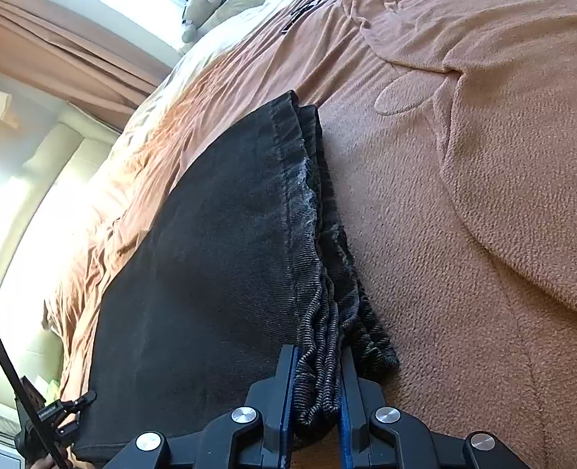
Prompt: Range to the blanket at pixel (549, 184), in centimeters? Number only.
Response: 9.5

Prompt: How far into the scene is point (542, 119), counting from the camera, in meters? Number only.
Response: 0.107

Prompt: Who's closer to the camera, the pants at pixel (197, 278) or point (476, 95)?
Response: point (476, 95)

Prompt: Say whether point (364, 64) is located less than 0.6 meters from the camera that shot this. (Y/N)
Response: Y

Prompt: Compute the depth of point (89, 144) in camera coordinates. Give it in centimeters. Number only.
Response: 140.1

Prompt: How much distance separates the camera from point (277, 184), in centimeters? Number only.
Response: 18.4

